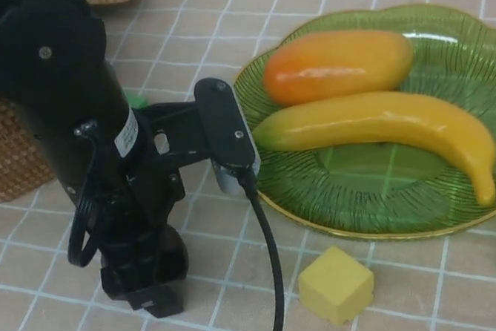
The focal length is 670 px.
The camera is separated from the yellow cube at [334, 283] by 44 centimetres.
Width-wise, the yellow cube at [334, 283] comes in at 5 centimetres.
